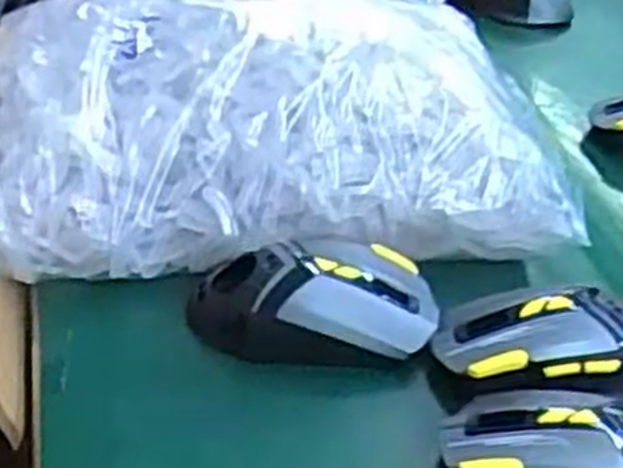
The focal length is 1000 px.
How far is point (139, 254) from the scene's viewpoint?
506mm

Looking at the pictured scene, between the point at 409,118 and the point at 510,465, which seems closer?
the point at 510,465

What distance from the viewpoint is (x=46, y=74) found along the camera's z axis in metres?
0.546

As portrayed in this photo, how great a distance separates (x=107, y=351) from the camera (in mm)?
491

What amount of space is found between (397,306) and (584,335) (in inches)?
3.43

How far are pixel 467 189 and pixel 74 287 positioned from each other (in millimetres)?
206

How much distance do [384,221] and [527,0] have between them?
0.430 m

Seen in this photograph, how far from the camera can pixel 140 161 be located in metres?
0.514

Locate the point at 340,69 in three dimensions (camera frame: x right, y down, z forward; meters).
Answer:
(0.015, -0.088, 0.537)

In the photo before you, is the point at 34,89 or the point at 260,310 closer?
the point at 260,310

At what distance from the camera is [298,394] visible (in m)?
0.458

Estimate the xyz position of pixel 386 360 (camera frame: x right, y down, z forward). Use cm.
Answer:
(3.5, 5.9, 46.7)

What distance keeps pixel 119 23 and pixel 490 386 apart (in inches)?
12.10

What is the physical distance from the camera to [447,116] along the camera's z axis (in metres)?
0.531

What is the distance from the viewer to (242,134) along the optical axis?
0.515 meters

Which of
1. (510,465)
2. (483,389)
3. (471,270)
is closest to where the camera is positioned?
(510,465)

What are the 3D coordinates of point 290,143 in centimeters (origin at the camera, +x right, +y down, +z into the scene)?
(-1.1, -4.6, 51.2)

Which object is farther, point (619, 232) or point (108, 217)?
point (619, 232)

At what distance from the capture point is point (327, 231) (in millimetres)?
507

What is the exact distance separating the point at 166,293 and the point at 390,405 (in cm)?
13.5

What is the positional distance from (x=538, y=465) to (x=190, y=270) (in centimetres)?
21.1

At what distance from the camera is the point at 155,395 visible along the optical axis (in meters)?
0.471

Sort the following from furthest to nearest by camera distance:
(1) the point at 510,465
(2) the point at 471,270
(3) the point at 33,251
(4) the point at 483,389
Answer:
1. (2) the point at 471,270
2. (3) the point at 33,251
3. (4) the point at 483,389
4. (1) the point at 510,465
